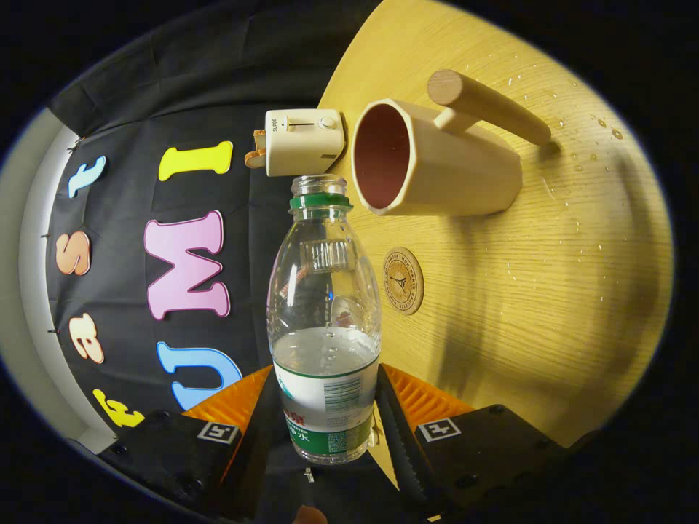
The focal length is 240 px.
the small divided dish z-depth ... Small divided dish not visible.
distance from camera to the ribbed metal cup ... No ribbed metal cup visible.
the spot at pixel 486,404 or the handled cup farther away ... The spot at pixel 486,404.
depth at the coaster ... 11.7 in.
